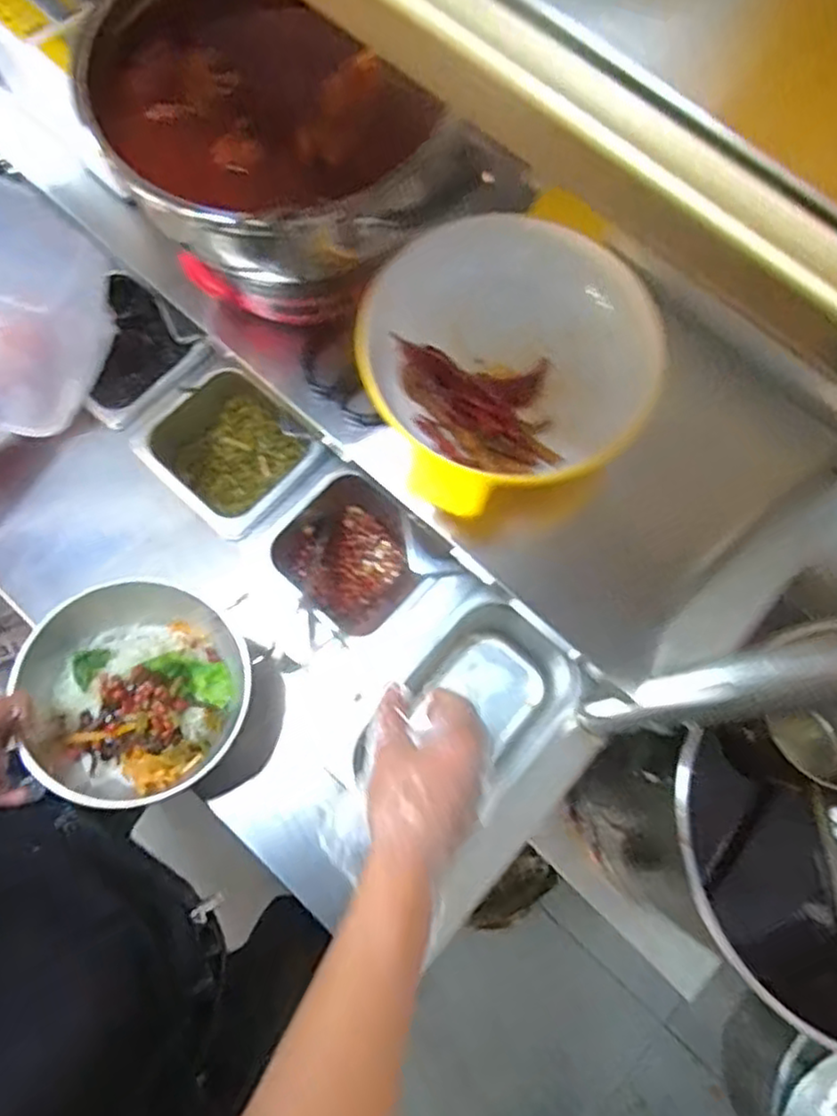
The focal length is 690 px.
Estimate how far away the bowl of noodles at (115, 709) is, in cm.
61.1
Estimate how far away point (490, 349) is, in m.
0.484
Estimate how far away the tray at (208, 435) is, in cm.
80.4
